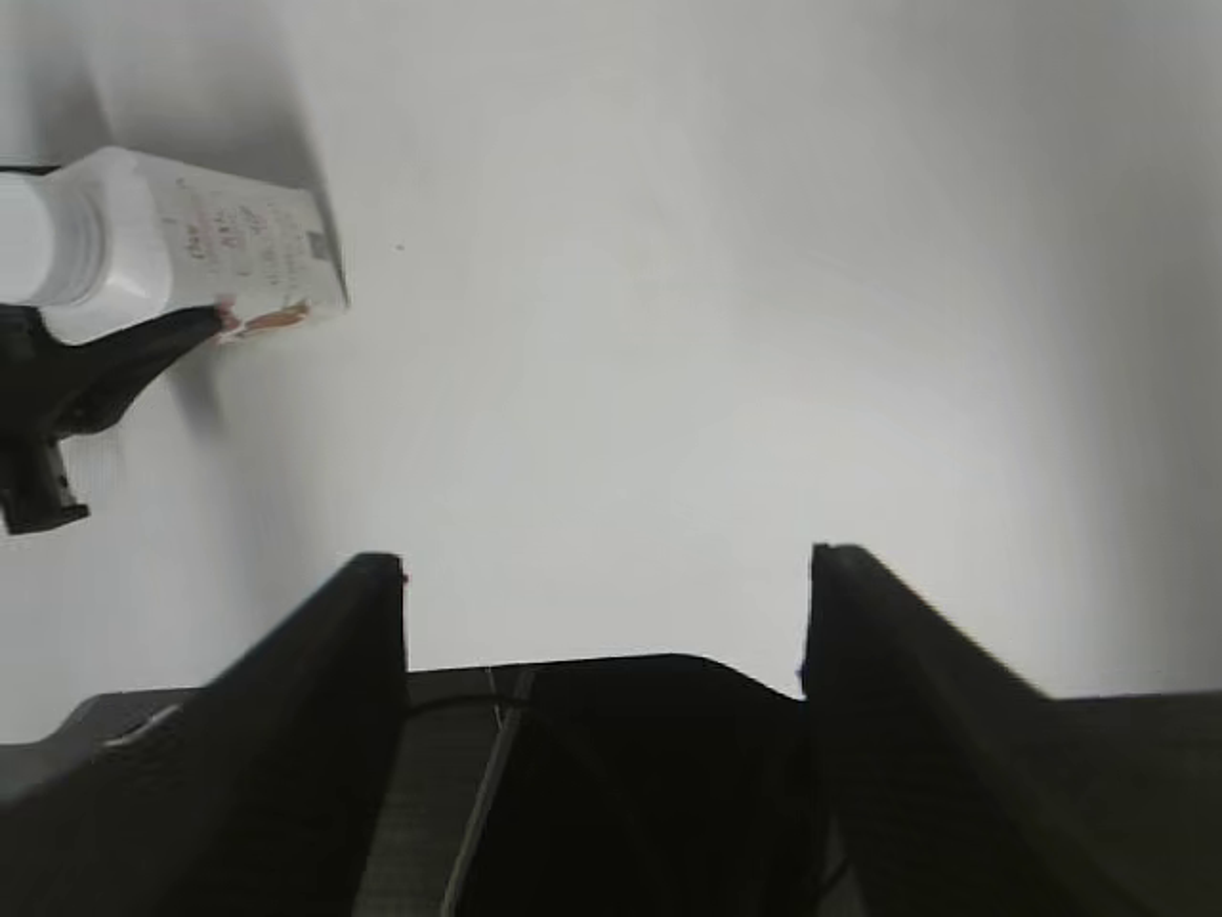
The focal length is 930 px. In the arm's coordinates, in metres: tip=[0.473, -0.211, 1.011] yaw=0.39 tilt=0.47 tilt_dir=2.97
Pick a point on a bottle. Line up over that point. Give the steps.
Bottle: at (182, 237)
Spot straight below the gripper: (849, 388)
Error right in the image ≈ -0.203 m
Error up in the image ≈ 0.050 m
Image right, in the arm's axes = (cos(yaw), sin(yaw)) = (cos(0.39), sin(0.39)) = (0.925, 0.380)
Image up, in the arm's axes = (-sin(yaw), cos(yaw)) = (-0.380, 0.925)
Move = error right × image right + error up × image up = -0.203 × (0.925, 0.380) + 0.050 × (-0.380, 0.925) = (-0.207, -0.031) m
Goal = tip + move = (0.473, -0.211) + (-0.207, -0.031) = (0.266, -0.242) m
Distance to move = √((-0.207)² + (-0.031)²) = 0.209 m
Lined up before the move (within 0.02 m)? 0.209 ≥ 0.02, so no
